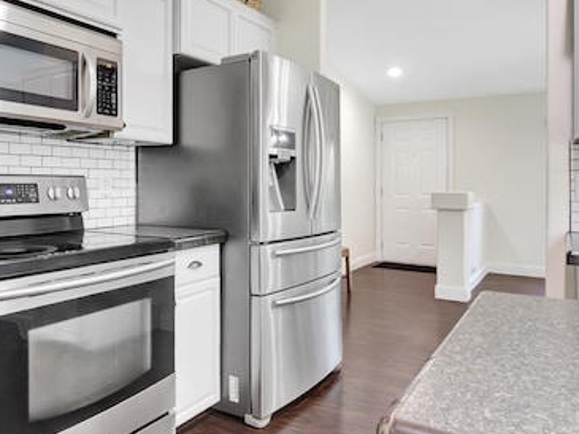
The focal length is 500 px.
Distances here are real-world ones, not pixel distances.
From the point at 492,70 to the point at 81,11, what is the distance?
509 centimetres

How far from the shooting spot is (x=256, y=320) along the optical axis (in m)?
2.39

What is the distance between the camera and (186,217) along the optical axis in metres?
2.54

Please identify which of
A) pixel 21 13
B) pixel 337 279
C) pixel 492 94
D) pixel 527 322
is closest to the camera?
pixel 527 322

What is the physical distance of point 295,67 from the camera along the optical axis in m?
2.51

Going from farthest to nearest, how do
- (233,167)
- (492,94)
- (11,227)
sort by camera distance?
1. (492,94)
2. (233,167)
3. (11,227)

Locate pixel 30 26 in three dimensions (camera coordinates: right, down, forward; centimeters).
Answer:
(-93, -69, 170)

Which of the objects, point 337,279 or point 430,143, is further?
point 430,143

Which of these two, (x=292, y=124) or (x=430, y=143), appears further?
(x=430, y=143)

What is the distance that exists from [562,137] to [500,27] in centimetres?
290

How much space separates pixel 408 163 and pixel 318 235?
458cm

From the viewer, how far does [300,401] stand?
2.72 m

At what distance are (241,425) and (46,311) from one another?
127 centimetres

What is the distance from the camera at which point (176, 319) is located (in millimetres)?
2196

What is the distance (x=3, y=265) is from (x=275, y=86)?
4.80ft

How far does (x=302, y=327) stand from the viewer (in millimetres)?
2660

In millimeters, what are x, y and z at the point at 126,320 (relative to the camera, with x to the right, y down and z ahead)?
(-602, 378, 1819)

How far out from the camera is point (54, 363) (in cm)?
154

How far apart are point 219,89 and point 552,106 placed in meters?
1.63

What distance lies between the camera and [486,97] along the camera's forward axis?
257 inches

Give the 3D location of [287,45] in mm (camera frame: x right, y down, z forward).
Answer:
(-16, -1131, 3215)

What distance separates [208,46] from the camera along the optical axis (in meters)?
2.63
